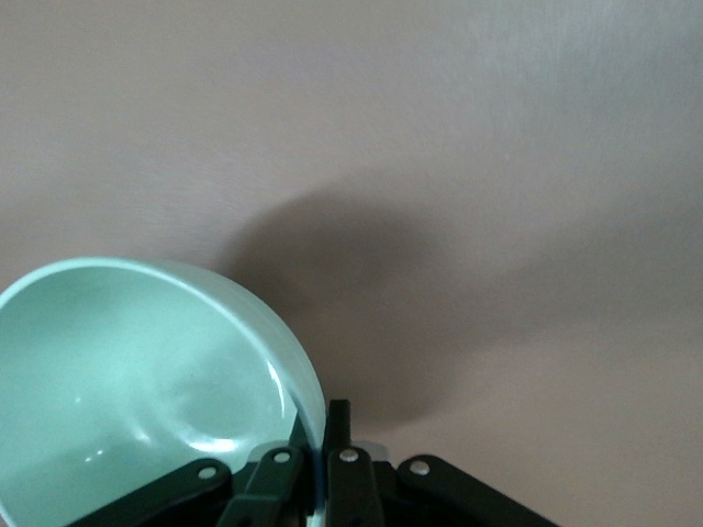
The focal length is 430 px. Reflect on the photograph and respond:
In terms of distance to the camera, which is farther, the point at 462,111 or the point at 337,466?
the point at 462,111

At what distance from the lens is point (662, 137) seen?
18.3 centimetres

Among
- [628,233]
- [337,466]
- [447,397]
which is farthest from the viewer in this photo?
[447,397]

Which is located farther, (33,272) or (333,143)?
(333,143)

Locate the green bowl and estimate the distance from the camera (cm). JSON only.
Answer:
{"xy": [132, 385], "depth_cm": 18.7}

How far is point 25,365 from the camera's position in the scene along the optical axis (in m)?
0.154

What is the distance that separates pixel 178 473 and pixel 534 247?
17.3 cm

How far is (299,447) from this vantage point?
125mm

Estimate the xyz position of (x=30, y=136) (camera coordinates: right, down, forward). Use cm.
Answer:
(-17.1, -6.8, 22.2)

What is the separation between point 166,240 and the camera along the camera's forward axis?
8.92 inches

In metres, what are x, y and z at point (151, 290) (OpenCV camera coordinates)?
(-0.083, 0.010, 0.173)

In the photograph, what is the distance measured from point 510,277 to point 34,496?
0.706 feet

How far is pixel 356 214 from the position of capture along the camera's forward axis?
0.210m

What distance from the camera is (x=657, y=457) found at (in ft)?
0.722

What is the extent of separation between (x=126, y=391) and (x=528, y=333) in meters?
0.191

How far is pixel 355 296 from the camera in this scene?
220 millimetres

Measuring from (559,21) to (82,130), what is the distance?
0.232 metres

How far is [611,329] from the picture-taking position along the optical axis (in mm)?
207
